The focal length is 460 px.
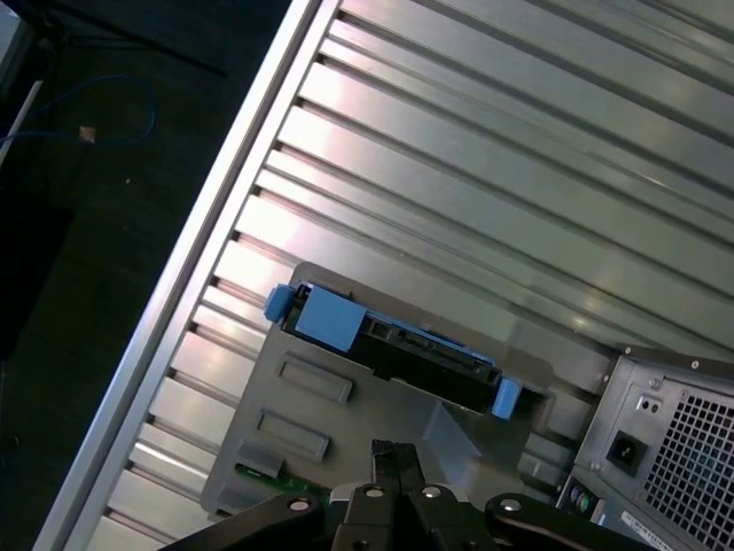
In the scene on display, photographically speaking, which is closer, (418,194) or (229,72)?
(418,194)

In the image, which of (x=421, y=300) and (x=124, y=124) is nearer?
(x=421, y=300)

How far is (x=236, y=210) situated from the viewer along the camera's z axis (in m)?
0.36

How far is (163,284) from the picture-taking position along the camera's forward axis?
1.179 ft

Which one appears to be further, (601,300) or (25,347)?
(25,347)

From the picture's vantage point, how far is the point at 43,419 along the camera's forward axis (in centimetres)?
123.7

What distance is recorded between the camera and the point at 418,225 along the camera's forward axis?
36.4cm

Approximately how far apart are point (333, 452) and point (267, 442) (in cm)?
5.1

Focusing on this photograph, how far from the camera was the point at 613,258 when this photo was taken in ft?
1.19

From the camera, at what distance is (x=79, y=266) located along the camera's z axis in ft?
4.07

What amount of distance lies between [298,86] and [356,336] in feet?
0.82

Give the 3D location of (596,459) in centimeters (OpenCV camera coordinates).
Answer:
(17.3, 13.5, 33.9)

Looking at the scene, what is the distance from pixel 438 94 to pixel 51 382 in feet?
4.42

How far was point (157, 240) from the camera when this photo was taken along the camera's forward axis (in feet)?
4.09

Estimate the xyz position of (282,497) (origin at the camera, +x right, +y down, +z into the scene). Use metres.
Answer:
(-0.020, 0.052, 0.108)

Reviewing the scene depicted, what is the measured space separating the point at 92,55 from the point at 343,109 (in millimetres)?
1262

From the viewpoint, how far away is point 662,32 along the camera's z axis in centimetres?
36.7

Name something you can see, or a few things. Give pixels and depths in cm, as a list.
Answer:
- computer case (671, 441): 28.6 cm
